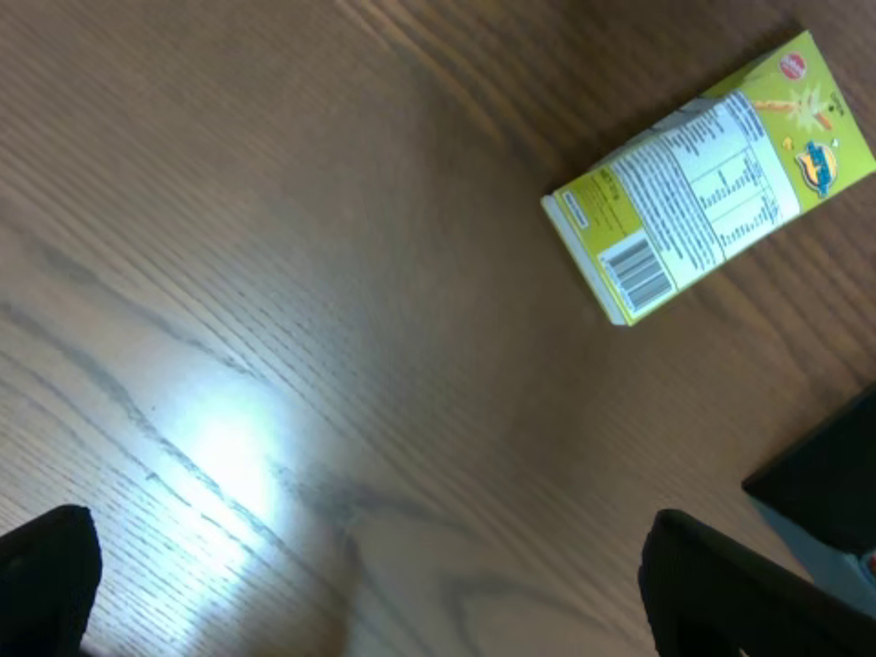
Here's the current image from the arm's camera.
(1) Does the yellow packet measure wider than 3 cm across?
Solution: Yes.
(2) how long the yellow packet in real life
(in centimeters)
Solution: 15.1 cm.
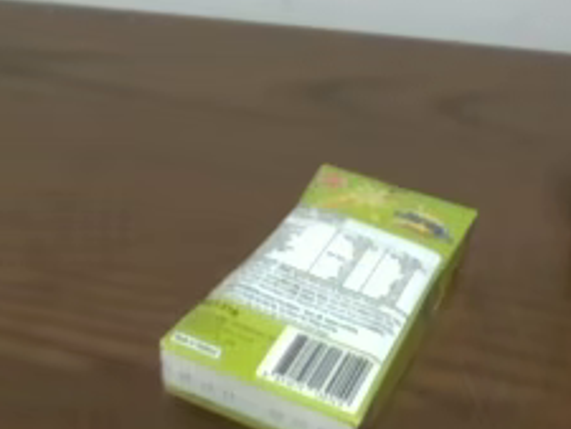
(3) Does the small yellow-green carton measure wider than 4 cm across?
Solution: Yes.
